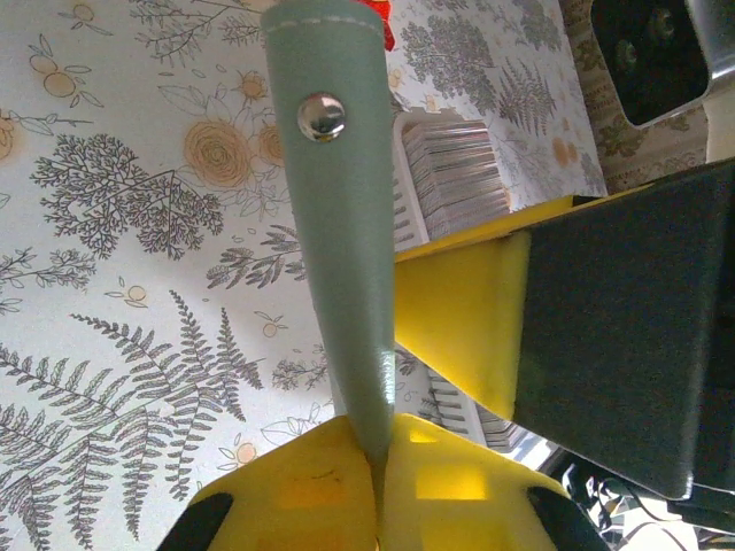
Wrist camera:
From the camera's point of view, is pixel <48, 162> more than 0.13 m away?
yep

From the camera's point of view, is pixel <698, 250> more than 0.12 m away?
nope

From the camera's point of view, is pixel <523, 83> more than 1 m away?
nope

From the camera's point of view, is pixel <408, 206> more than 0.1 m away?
yep

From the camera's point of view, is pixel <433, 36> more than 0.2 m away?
yep

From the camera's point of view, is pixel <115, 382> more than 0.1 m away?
yep

